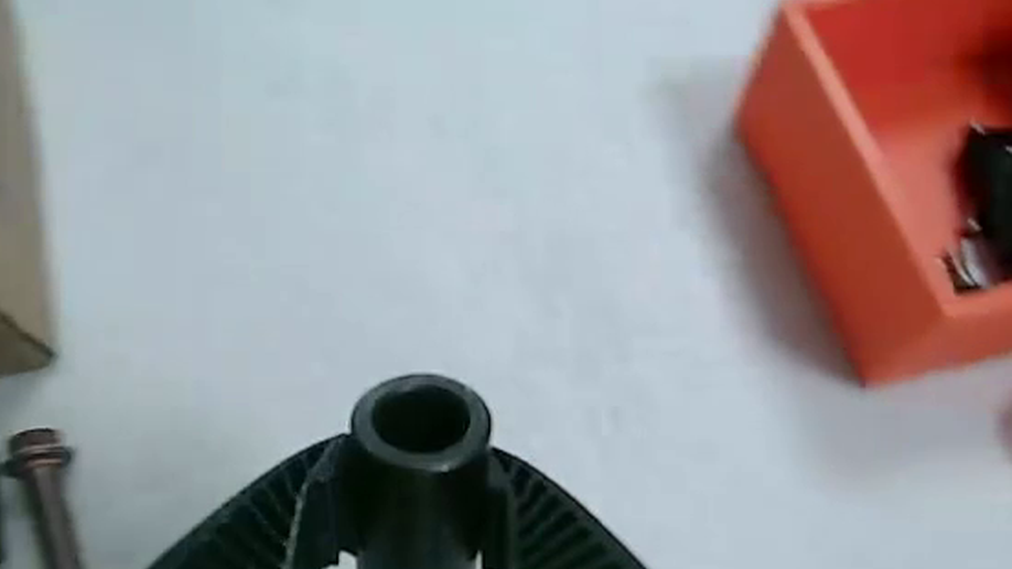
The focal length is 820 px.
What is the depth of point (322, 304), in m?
0.251
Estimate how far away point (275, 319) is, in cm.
25.1
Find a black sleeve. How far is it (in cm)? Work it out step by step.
Pixel: (418, 547)
Endpoints: (341, 502), (506, 502)
Apparent size = 506 - 341 = 165 px
Actual size ≈ 2.5 cm
Distance from the camera = focal length × actual size / apparent size = 820 × 2.5 / 165 = 12.4 cm
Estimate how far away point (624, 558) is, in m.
0.104
